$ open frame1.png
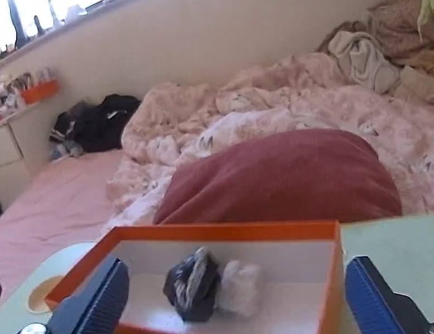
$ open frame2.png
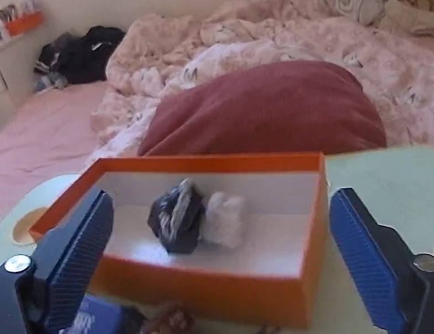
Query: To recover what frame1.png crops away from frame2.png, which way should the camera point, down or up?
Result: down
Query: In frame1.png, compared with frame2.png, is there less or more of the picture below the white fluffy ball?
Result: less
